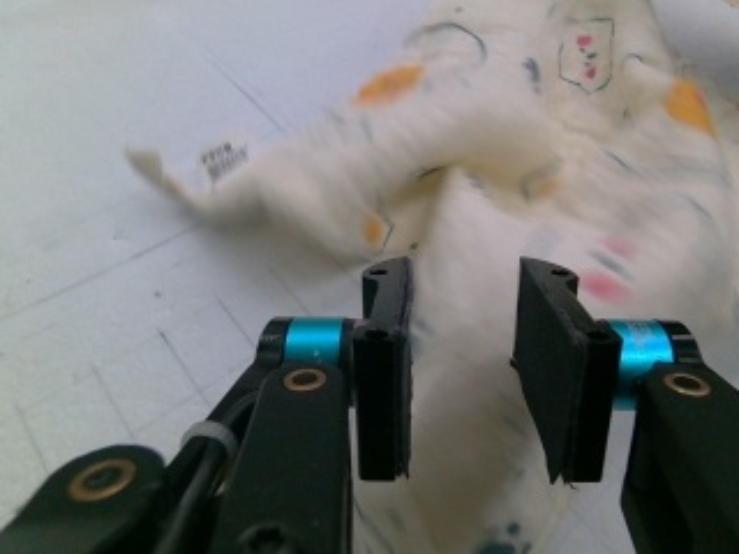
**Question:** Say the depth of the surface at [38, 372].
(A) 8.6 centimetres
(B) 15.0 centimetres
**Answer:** (B)

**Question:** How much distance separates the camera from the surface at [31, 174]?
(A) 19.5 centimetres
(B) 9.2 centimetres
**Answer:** (A)

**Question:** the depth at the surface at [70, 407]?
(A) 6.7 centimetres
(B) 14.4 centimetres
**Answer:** (B)

